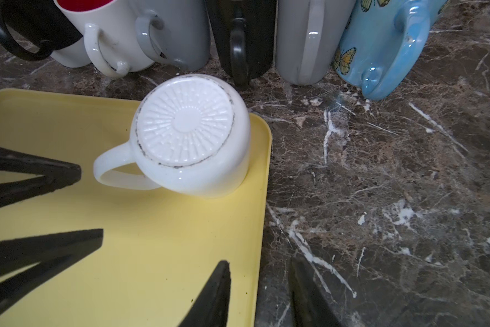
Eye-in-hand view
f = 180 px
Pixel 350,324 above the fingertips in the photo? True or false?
false
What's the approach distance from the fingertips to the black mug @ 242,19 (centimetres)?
16.6 centimetres
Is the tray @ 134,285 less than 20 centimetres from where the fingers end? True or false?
true
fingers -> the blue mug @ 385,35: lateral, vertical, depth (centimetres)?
right by 12.8 centimetres / up by 11.2 centimetres / forward by 15.5 centimetres
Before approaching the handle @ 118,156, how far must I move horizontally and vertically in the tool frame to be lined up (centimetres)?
left by 10.4 centimetres / up by 3.0 centimetres
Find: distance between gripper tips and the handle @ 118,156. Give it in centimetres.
12.6 centimetres
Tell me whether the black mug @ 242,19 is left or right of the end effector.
left
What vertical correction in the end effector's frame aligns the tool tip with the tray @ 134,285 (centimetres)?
down by 9.2 centimetres
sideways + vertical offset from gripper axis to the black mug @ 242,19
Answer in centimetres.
left by 1.5 centimetres / up by 12.5 centimetres
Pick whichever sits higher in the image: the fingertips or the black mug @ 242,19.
the black mug @ 242,19
